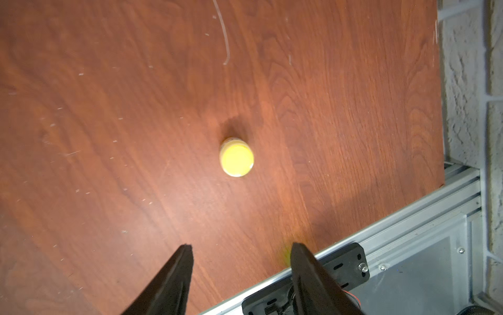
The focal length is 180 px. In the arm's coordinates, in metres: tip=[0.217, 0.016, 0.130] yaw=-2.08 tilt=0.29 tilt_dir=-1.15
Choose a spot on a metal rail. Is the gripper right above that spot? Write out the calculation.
Metal rail: pixel (408, 218)
Going straight down, the gripper lands at: (227, 176)
Offset right in the image ≈ 0.287 m
Offset up in the image ≈ -0.080 m
Image right, in the arm's axes = (cos(yaw), sin(yaw)) = (cos(-2.08), sin(-2.08)) = (-0.487, -0.873)
Image up, in the arm's axes = (-sin(yaw), cos(yaw)) = (0.873, -0.487)
Move = offset right × image right + offset up × image up = 0.287 × (-0.487, -0.873) + (-0.080) × (0.873, -0.487) = (-0.210, -0.212) m
New position = tip + move = (0.217, 0.016) + (-0.210, -0.212) = (0.007, -0.196) m
Length of the move = √((-0.210)² + (-0.212)²) = 0.298 m
Lined up (within 0.02 m)? 0.298 ≥ 0.02, so no
